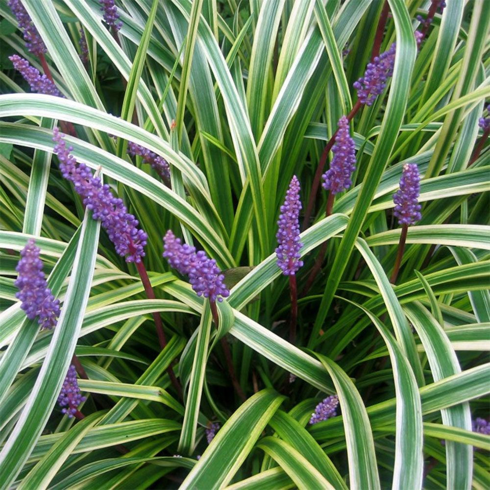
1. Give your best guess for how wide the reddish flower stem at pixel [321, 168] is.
around 4 millimeters
